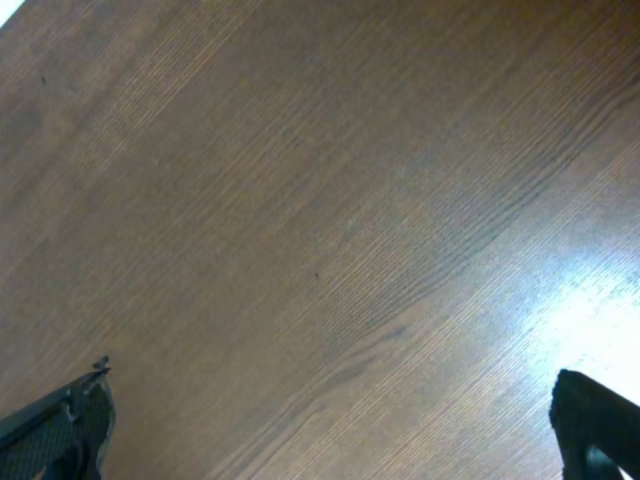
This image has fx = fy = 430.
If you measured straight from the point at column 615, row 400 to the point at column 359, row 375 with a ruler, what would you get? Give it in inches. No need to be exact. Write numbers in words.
Twelve inches.
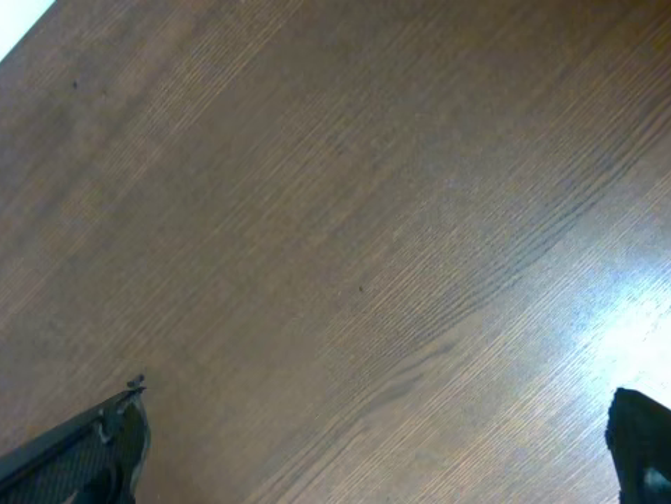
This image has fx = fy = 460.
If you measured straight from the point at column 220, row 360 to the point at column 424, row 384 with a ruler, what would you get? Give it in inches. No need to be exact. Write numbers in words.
Seven inches.
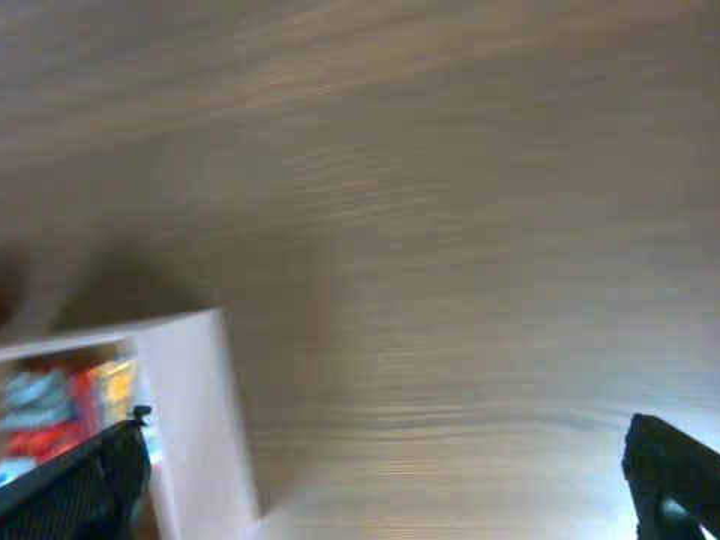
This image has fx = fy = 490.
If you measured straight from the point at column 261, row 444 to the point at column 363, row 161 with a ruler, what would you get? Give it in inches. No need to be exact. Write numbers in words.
Ten inches.
